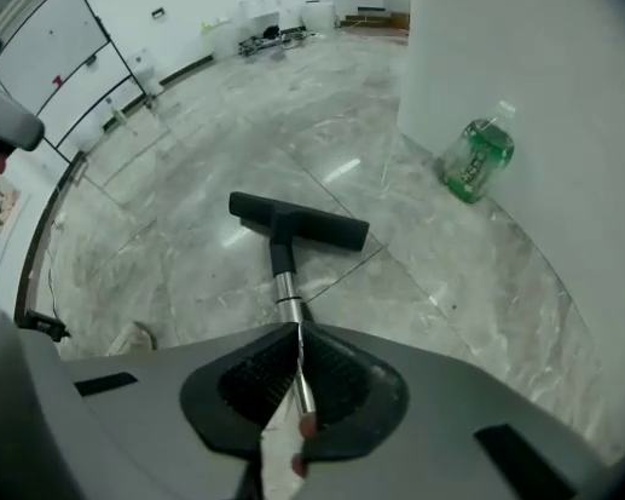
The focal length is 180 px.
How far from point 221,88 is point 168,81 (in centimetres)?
231.2

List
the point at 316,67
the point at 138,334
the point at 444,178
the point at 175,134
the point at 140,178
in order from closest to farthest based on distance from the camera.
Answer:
the point at 138,334, the point at 444,178, the point at 140,178, the point at 175,134, the point at 316,67

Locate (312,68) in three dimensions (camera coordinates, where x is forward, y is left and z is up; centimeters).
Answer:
(76.2, -2.2, 102.8)

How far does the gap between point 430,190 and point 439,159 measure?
0.122 metres

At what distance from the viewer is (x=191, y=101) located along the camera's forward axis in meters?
0.847

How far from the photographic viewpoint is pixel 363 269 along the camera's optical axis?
0.981ft

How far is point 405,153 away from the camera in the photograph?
15.55 inches

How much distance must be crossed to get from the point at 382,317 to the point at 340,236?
0.141m

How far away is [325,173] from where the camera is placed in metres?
0.392

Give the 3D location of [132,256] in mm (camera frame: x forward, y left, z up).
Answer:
(375, 495, -29)

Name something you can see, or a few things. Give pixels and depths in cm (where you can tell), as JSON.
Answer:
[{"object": "green bottle", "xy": [476, 160]}, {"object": "white wall", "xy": [536, 65]}, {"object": "nozzle", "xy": [297, 222], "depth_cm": 29.1}]

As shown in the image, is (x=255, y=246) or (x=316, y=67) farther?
(x=316, y=67)

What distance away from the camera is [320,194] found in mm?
370

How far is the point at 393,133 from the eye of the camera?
1.407 feet

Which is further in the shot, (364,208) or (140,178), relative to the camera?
(140,178)

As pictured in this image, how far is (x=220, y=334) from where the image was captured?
0.281 m

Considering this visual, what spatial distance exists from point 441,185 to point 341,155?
241 mm

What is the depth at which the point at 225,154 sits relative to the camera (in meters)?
0.480
